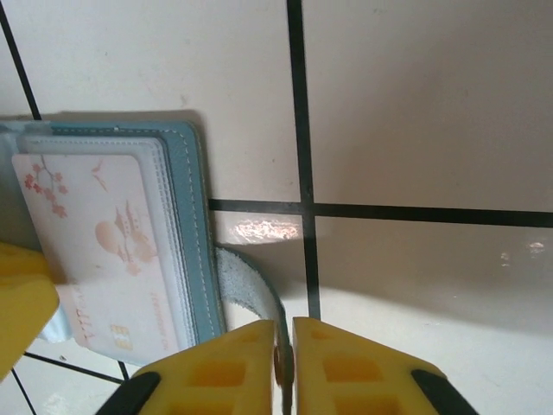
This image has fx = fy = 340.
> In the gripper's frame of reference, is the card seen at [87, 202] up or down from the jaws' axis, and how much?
2.3 centimetres up.
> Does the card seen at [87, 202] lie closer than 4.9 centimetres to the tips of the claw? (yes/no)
No.
